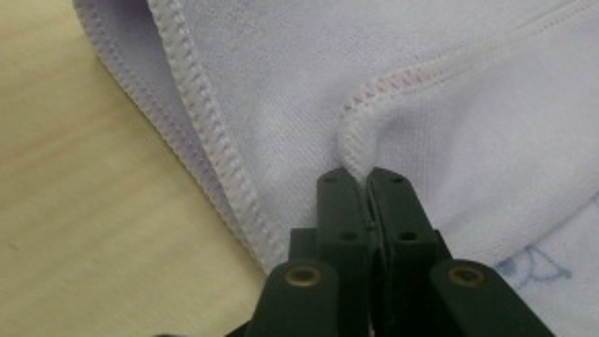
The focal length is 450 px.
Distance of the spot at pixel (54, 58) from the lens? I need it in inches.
5.0
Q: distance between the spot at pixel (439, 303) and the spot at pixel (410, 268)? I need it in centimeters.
1.2
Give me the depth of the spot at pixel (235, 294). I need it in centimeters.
10.5
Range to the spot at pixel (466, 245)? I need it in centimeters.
11.3
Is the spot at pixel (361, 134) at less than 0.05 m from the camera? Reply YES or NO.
NO
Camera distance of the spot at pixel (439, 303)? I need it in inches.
2.6
